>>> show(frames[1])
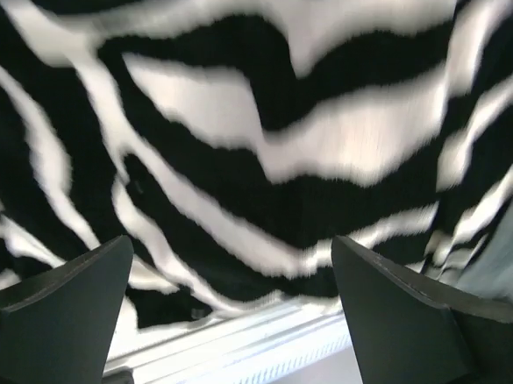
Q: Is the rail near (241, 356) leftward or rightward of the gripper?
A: right
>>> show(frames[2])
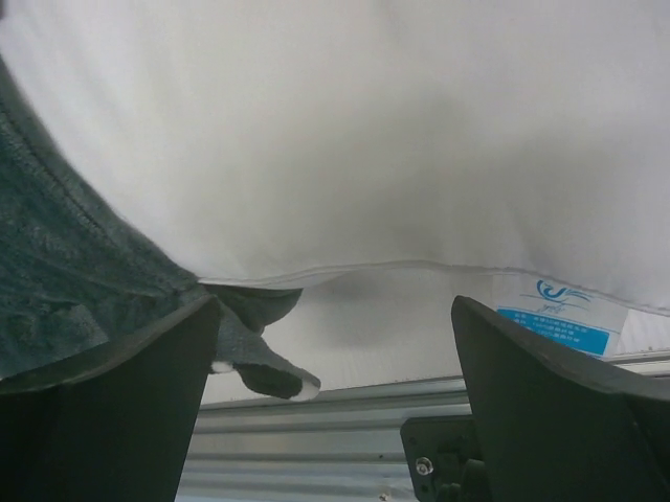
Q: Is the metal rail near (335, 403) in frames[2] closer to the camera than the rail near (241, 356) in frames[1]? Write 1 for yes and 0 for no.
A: 1
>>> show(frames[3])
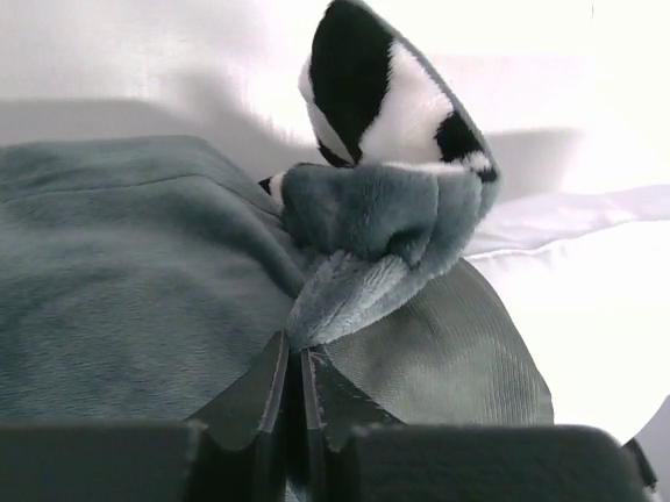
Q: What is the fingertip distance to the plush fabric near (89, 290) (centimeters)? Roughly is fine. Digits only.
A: 8
